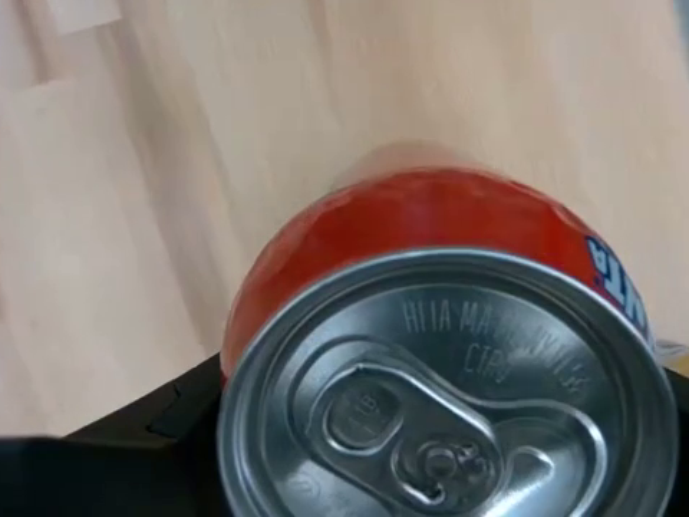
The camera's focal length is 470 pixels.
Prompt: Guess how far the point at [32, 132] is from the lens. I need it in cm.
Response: 31.1 cm.

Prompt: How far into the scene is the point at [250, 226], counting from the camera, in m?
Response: 0.320 m.

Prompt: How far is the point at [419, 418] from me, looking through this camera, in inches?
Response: 2.6 in.

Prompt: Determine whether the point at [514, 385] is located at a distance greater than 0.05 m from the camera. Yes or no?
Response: Yes.

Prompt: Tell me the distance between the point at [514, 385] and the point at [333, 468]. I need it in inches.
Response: 1.2 in.

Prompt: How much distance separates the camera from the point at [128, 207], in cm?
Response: 31.6 cm.

